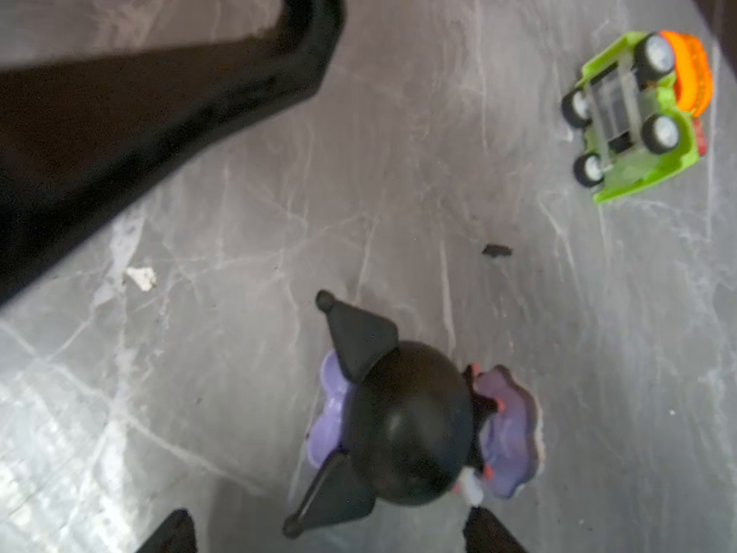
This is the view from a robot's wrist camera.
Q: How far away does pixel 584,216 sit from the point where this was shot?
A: 156 millimeters
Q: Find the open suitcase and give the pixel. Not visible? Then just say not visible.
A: not visible
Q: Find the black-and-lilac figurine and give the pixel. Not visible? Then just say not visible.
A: 403,424
